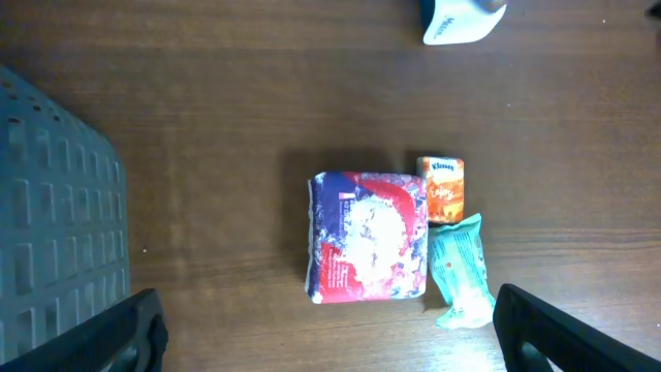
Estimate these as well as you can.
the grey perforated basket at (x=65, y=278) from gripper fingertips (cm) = 23.4
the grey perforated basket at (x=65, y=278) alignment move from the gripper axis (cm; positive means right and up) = (-18.7, -8.8)
